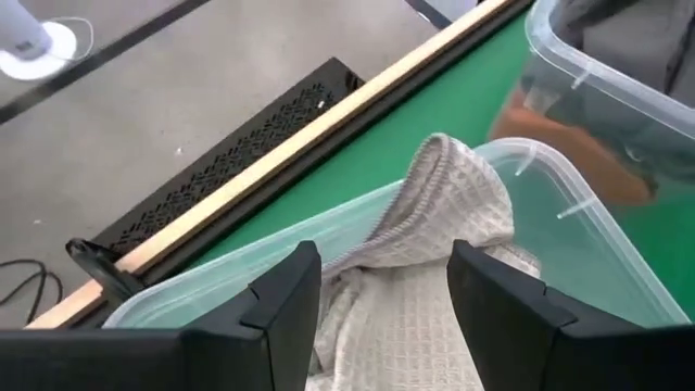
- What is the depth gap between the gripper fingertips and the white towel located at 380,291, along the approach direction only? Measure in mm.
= 72
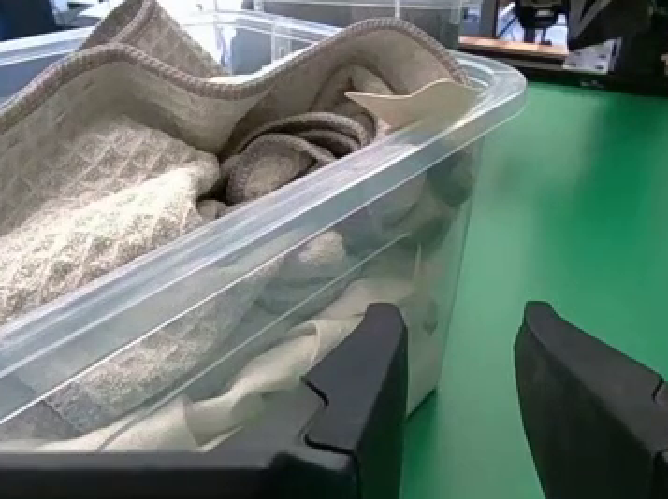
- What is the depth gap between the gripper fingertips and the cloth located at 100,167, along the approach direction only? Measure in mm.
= 82
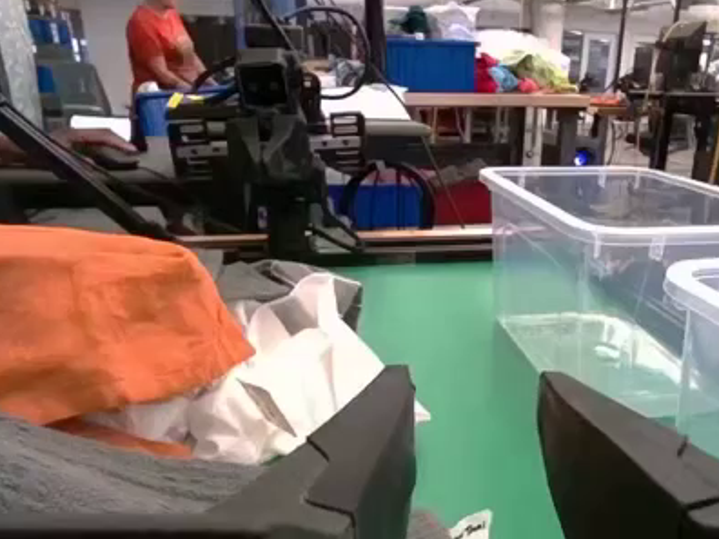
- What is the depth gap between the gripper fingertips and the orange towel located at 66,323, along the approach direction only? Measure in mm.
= 142
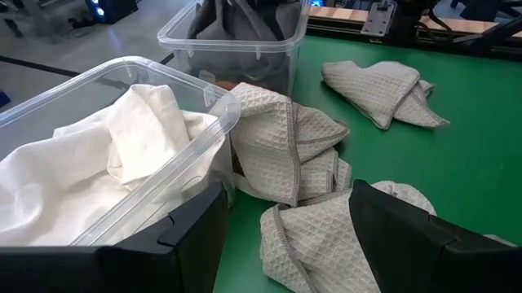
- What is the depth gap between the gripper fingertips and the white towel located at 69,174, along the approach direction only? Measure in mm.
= 128
